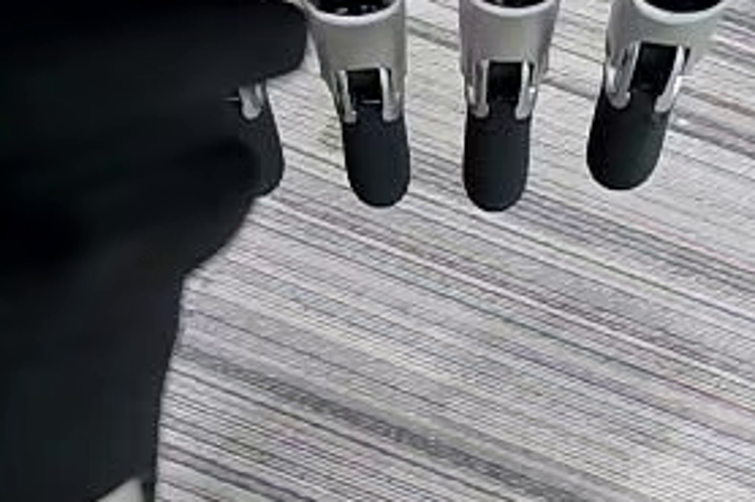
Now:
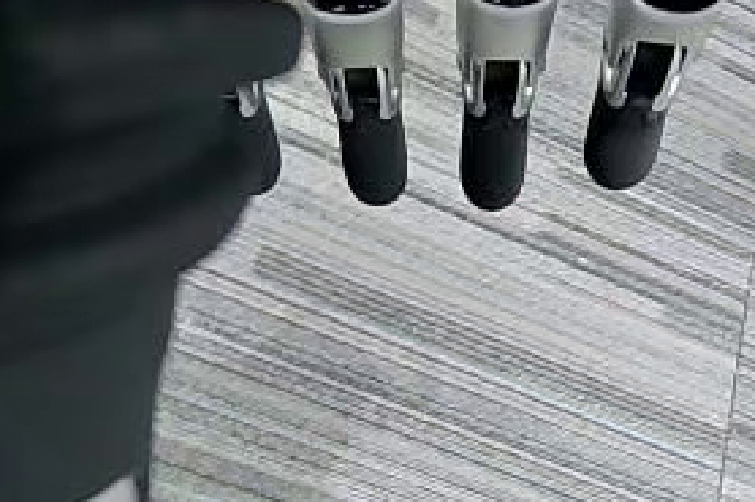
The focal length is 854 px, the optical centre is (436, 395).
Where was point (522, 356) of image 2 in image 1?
[605, 226]
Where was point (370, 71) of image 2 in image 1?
on the gripper
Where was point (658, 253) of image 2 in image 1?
out of view
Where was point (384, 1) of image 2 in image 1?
on the gripper
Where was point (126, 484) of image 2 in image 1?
on the gripper
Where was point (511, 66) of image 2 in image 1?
on the gripper
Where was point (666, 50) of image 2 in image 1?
on the gripper
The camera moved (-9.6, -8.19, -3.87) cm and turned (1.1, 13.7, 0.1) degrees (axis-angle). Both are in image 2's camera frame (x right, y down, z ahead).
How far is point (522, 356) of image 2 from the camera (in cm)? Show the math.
In image 1: (605, 226)
Lens distortion: small
Without the rotation = (605, 226) rotated by (-1.1, -13.7, -0.1) degrees = (398, 246)
Shift in x = 398 - 522 = -124 px
Pixels from centre = 398 - 436 = -38 px
Depth = (focal length · move right - pixels from centre · move ahead) / shift = (854 · (-9.6) - (-38) · (-3.87)) / (-124) = (-8198.4 - 147.06) / (-124) = -8345.46 / (-124) = 67.3 cm
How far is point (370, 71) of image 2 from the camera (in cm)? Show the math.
In image 1: it moves with the camera, so can't triangulate
Estimated depth ≈ 17.1 cm
